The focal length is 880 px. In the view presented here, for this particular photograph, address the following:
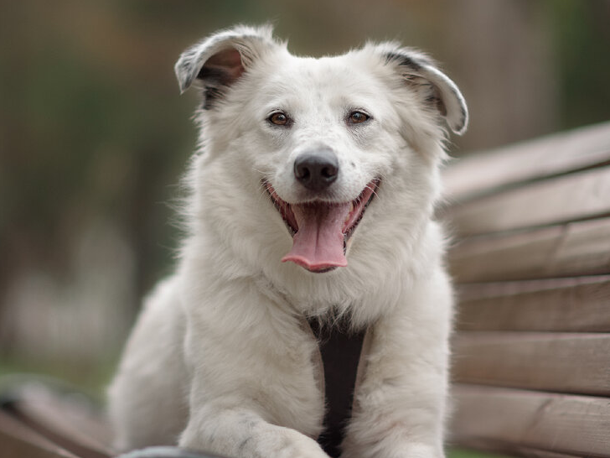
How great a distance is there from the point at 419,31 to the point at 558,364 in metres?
11.5

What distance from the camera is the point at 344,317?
306cm

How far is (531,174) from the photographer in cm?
425

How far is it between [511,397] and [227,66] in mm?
1833

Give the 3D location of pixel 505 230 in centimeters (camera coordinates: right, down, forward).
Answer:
(97, 1, 432)

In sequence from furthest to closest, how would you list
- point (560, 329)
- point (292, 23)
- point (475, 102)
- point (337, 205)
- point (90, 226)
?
1. point (90, 226)
2. point (292, 23)
3. point (475, 102)
4. point (560, 329)
5. point (337, 205)

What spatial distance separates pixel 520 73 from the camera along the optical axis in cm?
935

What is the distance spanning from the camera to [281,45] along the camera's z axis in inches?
137

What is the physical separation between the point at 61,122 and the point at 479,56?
9.11m

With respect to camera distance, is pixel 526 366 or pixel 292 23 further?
pixel 292 23

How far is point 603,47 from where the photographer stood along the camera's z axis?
16.9 meters

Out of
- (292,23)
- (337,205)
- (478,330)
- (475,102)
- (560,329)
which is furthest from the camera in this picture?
(292,23)

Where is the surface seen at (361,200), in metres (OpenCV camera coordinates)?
(0.19, -0.10, 3.06)

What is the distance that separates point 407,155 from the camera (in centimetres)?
321

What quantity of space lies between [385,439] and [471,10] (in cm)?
764

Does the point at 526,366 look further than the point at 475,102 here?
No

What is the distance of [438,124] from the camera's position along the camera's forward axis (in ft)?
11.0

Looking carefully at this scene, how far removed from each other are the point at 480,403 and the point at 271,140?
1730 mm

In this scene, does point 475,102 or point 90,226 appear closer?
point 475,102

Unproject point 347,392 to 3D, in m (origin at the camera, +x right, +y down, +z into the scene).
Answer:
(0.14, 0.53, 2.89)

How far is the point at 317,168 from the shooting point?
2786 millimetres

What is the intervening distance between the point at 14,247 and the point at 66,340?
292 centimetres

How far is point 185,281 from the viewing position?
321 cm
